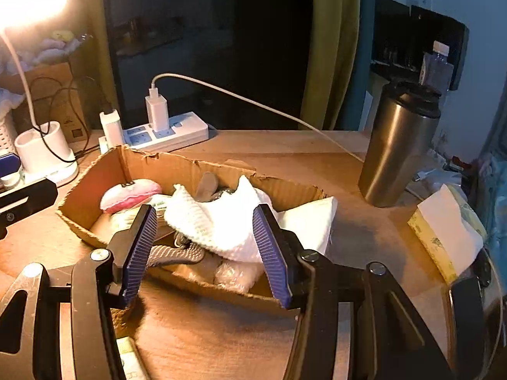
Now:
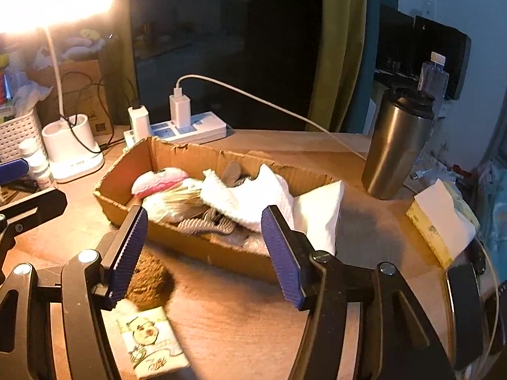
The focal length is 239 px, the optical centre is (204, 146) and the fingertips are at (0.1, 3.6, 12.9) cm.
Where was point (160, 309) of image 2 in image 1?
[126, 339]
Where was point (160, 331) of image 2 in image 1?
[125, 363]
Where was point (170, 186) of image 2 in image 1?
[140, 201]
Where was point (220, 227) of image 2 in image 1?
[188, 253]
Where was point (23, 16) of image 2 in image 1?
out of view
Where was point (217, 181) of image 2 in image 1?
[187, 198]
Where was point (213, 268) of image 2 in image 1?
[186, 294]
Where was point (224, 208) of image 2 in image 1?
[191, 234]
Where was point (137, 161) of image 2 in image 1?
[105, 173]
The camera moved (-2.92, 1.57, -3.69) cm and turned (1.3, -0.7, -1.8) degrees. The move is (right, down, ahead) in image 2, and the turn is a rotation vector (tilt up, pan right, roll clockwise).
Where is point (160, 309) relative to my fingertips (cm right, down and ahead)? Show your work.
In image 1: (126, 339)
Lens distortion: too large to triangulate
Estimated depth ≈ 17.8 cm
Right of the camera ≈ -4.0 cm
Down from the camera ≈ 14.8 cm
Offset = (right, down, depth) − fingertips = (-4.0, 14.8, 17.8) − (0.1, 3.6, 12.9) = (-4.1, 11.2, 4.9) cm
Is that point where the fingertips would close? no
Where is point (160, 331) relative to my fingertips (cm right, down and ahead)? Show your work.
In image 1: (125, 363)
Lens distortion: too large to triangulate
Estimated depth ≈ 15.7 cm
Right of the camera ≈ -3.8 cm
Down from the camera ≈ 15.8 cm
Offset = (right, down, depth) − fingertips = (-3.8, 15.8, 15.7) − (0.1, 3.6, 12.9) = (-3.9, 12.2, 2.8) cm
Is that point where the fingertips would close? no
